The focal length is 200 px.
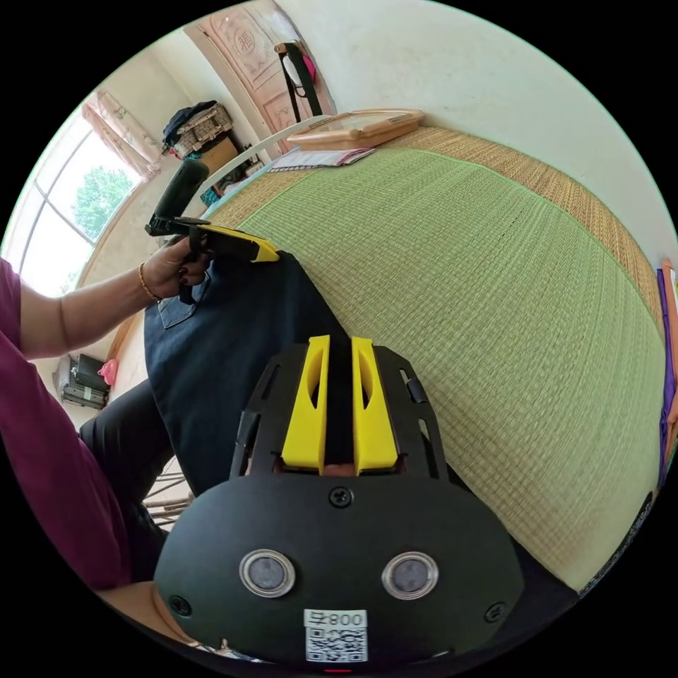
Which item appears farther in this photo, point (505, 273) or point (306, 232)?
point (306, 232)

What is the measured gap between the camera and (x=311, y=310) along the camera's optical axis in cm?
25.4

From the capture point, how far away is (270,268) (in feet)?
0.98

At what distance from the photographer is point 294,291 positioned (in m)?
0.27

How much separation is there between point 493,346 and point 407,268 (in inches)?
6.26

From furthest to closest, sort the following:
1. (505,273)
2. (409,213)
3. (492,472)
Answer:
(409,213), (505,273), (492,472)

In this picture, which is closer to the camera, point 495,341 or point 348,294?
point 495,341

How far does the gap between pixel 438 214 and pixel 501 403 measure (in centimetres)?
32.3

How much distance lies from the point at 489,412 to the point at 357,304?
21.5cm

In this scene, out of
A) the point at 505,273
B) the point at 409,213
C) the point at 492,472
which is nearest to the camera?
the point at 492,472

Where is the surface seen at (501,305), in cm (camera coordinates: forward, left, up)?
(21.2, -21.2, 5.4)

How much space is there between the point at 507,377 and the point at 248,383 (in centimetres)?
31.8

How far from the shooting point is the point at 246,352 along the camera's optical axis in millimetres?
249

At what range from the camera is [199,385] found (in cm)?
25.7

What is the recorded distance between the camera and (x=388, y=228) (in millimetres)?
308

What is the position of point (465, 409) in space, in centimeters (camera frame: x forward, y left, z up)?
(18.9, -13.6, -7.1)

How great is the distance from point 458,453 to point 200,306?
457 mm

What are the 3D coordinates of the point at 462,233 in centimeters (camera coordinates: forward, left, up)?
(26.5, -20.0, 18.7)

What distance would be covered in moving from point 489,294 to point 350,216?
0.29m

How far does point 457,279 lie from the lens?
24.2cm

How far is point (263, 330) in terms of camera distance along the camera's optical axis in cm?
25.4

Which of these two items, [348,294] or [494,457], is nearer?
[494,457]

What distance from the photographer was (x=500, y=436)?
16.6 centimetres
